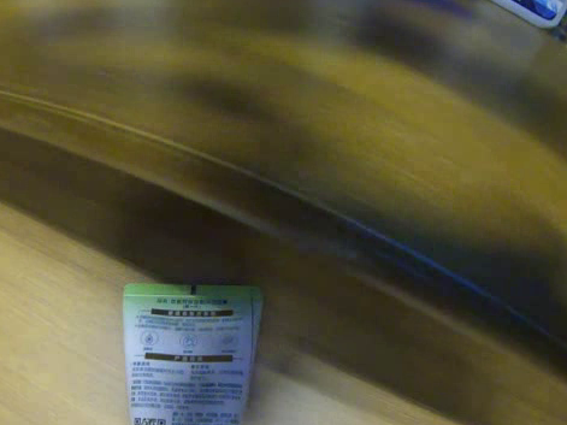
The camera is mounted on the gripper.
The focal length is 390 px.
Give me the range from the camera to the spot at pixel 482,419.
A. 44.4 cm B. 15.5 cm C. 26.2 cm
B

depth from camera for the spot at pixel 253,266
A. 31.7 cm B. 58.5 cm C. 107.9 cm D. 17.2 cm
D

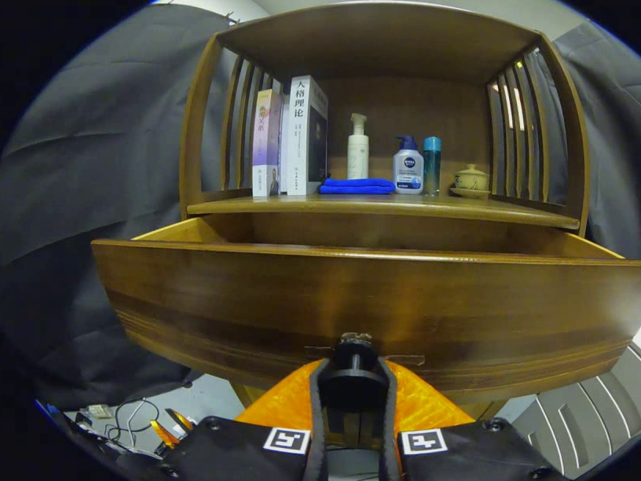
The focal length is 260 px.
Give me the range from the camera to the counter seen at 386,207.
A. 48.0 cm B. 26.1 cm C. 88.3 cm D. 14.2 cm
B

depth from camera for the folded blue cloth seen at 357,186
A. 44.9 cm B. 78.7 cm C. 25.6 cm
A

